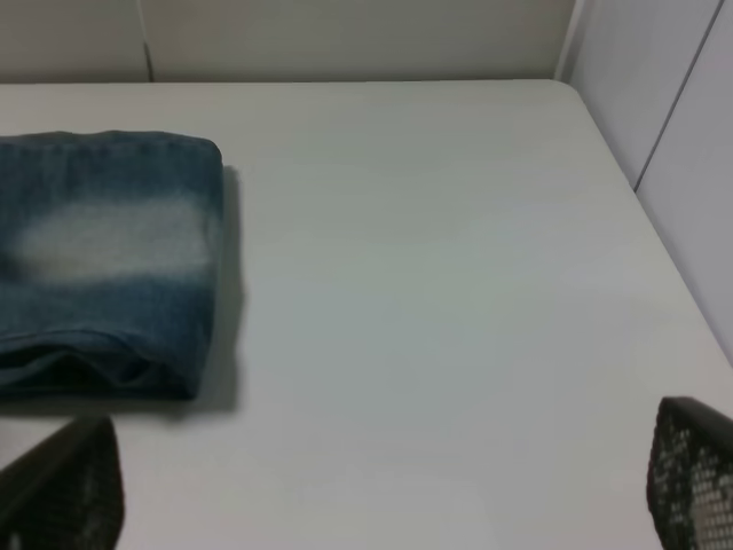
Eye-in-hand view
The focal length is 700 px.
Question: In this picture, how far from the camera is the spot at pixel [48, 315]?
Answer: 16.5 inches

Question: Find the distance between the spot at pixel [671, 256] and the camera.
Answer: 21.7 inches

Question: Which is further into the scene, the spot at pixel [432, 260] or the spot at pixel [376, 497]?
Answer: The spot at pixel [432, 260]

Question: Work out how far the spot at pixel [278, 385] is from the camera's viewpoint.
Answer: 17.0 inches

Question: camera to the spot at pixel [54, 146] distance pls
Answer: 20.7 inches

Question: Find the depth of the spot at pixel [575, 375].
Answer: 17.8 inches

